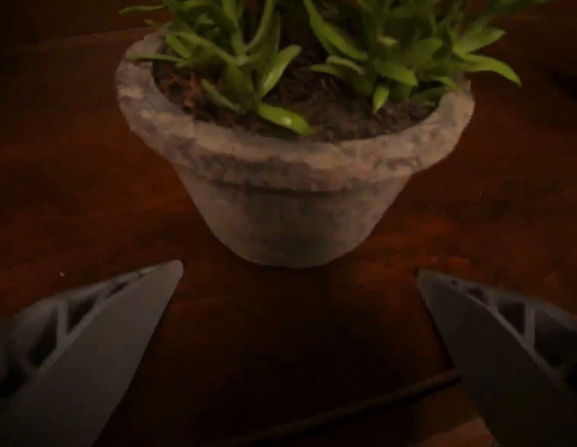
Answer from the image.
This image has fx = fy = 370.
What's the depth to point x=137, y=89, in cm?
8.3
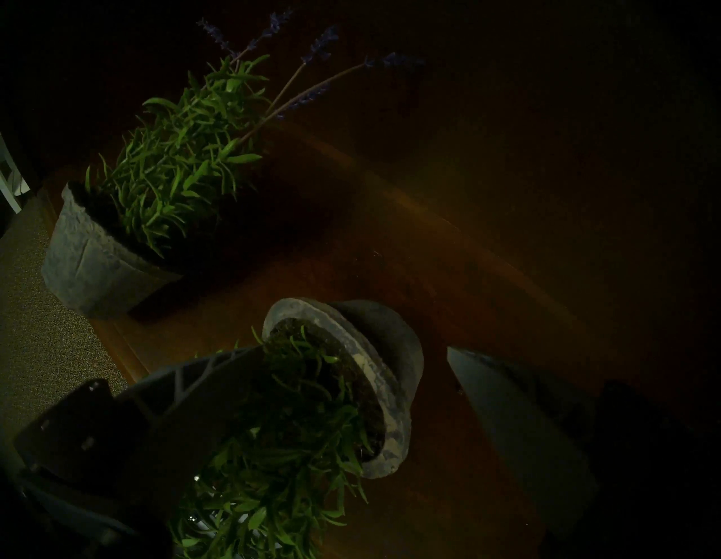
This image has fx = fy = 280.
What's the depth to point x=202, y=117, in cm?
13.8
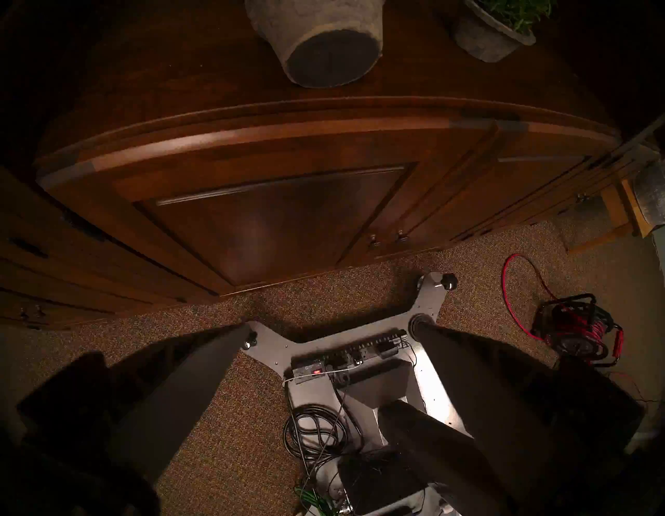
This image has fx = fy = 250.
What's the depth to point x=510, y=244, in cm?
111.8
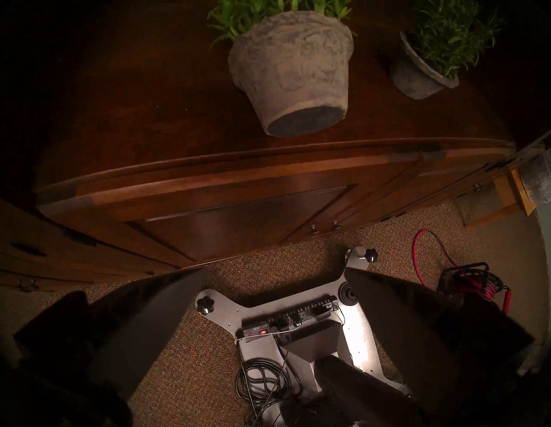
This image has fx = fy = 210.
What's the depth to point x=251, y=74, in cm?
13.6
